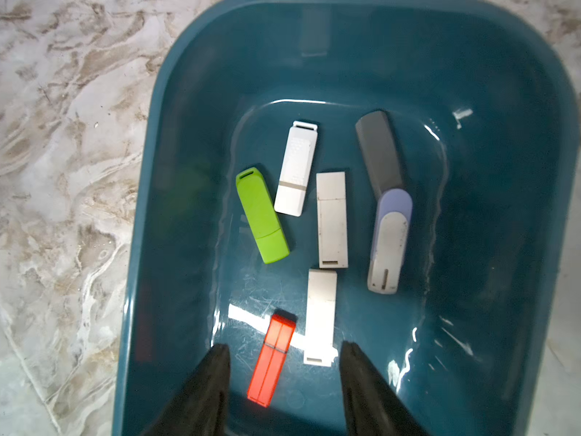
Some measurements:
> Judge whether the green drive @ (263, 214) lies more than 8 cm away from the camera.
yes
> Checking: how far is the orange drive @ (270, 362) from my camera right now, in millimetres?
Its depth is about 161 mm.
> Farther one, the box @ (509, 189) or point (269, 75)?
The more distant is point (269, 75).
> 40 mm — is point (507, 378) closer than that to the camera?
no
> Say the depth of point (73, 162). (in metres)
Close to 0.185 m.
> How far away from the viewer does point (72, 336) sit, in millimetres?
The camera is 190 mm from point (72, 336).
